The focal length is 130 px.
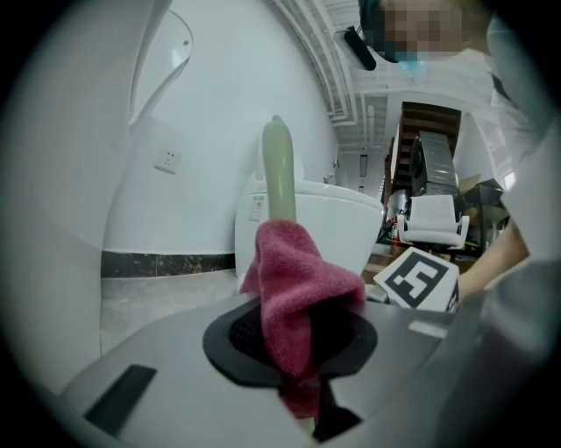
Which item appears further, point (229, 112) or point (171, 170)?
point (229, 112)

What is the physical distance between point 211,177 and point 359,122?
10.348ft

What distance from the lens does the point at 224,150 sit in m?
0.589

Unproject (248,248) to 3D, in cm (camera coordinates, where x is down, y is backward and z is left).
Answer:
(11.3, -54.5, 14.1)

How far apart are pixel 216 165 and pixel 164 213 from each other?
0.316 metres

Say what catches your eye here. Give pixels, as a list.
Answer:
- handle (279,171)
- cloth (299,297)

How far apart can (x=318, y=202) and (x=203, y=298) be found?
0.507 meters

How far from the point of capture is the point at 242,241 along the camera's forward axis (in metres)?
0.577

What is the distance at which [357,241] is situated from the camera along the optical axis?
42.0 cm

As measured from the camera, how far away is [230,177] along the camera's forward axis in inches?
25.50

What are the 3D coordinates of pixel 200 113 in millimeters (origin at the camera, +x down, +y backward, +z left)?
(-493, -437, 367)

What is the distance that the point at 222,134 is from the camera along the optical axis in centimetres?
55.6

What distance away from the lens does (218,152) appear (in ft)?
1.849

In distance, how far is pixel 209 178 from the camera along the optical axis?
0.547 metres

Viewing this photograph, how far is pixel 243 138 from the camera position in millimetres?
668

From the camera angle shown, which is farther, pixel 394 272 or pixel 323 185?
pixel 323 185

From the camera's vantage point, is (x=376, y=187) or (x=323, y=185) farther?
(x=376, y=187)

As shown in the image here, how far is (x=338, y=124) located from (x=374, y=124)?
2.643ft
